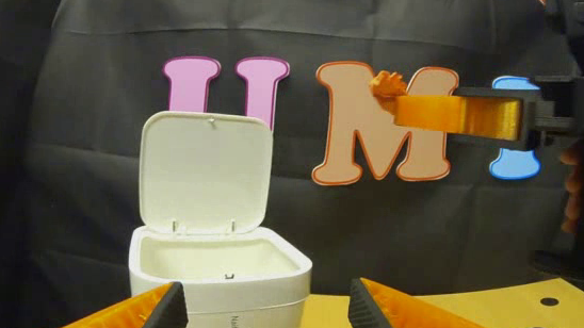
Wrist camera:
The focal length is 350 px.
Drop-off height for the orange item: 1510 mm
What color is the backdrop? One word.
Black

Need depth of the spot at pixel (190, 179) from the camera. Measure in centimetres. Roughly is fine. Leave out the unit.
45

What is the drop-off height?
1510 mm

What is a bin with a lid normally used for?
It is normally used for holding trash or other discarded items.

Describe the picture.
A white bin with its lid open stands in front of a black backdrop with colorful letters, while a gripper with orange fingers holds a small orange item at the right.

If you stretched a string from the white bin located at (220, 309) straight to the spot at pixel (190, 179), how long would it be, in centimetres? Roughly is fine. Leave out the unit.
22

